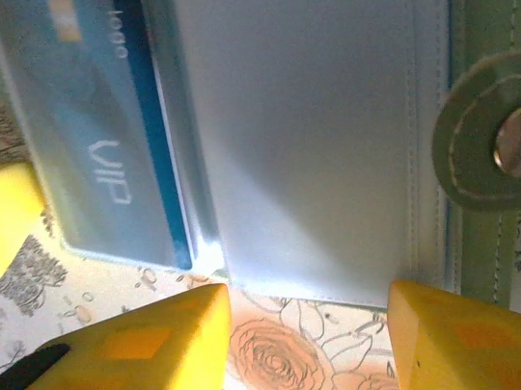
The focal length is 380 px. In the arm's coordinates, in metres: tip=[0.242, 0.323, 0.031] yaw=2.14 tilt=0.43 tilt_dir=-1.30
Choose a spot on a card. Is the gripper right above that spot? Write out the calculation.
Card: pixel (95, 120)
Going straight down, the gripper lands at: (319, 286)
Offset right in the image ≈ -0.066 m
Offset up in the image ≈ 0.041 m
Image right, in the arm's axes = (cos(yaw), sin(yaw)) = (cos(2.14), sin(2.14)) = (-0.539, 0.842)
Image up, in the arm's axes = (-sin(yaw), cos(yaw)) = (-0.842, -0.539)
Move = offset right · image right + offset up · image up = -0.066 · (-0.539, 0.842) + 0.041 · (-0.842, -0.539) = (0.001, -0.078) m
New position = tip + move = (0.242, 0.323) + (0.001, -0.078) = (0.243, 0.245) m
Distance to move = √(0.001² + (-0.078)²) = 0.078 m
Lined up (within 0.02 m)? 0.078 ≥ 0.02, so no
